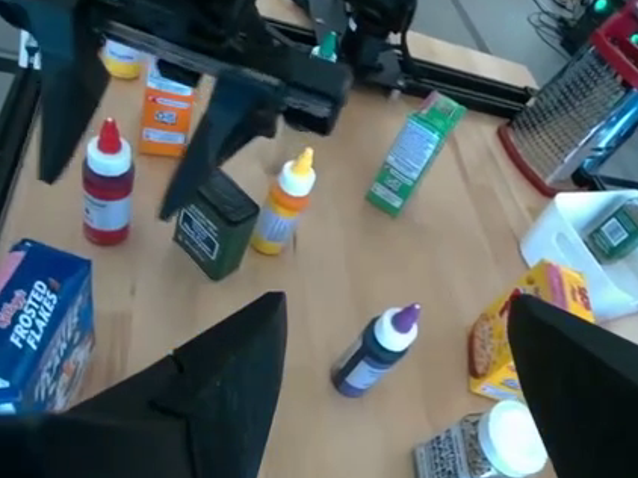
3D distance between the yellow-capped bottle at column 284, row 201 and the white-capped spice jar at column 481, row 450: 230 mm
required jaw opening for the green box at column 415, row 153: 41 mm
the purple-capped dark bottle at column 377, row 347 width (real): 30 mm
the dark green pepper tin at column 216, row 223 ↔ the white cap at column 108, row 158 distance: 85 mm
